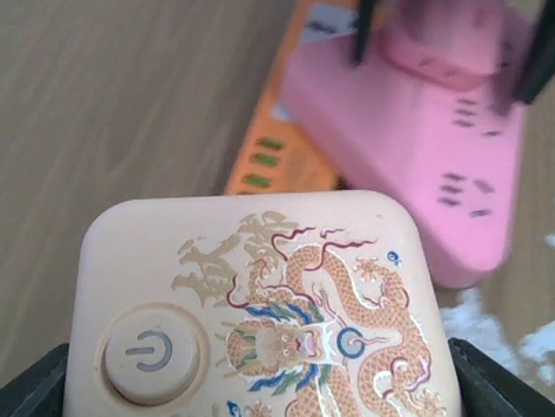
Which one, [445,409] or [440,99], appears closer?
[445,409]

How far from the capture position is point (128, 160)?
0.34 m

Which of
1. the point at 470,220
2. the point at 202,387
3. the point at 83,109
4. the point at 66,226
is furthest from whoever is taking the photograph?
the point at 83,109

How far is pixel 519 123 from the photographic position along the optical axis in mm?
256

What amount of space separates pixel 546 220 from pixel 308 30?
15.9 centimetres

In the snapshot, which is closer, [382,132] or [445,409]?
[445,409]

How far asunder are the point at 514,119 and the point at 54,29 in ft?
1.17

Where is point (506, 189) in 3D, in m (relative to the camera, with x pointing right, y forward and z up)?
(0.102, 0.242, 0.009)

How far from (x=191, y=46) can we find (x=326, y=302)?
1.086ft

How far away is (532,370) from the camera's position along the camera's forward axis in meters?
0.23

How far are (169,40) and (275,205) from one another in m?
0.33

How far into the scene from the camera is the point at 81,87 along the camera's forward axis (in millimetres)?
388

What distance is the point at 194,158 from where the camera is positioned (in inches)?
13.06

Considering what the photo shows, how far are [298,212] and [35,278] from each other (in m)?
0.28

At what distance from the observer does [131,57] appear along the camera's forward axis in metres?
0.39

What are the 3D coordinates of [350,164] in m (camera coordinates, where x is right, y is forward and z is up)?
(0.034, 0.251, 0.021)

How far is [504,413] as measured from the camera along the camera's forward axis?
0.07 metres

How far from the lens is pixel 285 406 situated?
0.07 meters

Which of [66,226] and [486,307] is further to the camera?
[66,226]

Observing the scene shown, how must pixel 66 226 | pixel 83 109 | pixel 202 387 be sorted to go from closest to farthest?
pixel 202 387, pixel 66 226, pixel 83 109

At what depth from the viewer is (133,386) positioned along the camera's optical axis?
0.237 feet

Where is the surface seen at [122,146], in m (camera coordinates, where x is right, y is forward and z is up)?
(-0.102, 0.351, 0.041)

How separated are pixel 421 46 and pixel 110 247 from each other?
19.6 centimetres
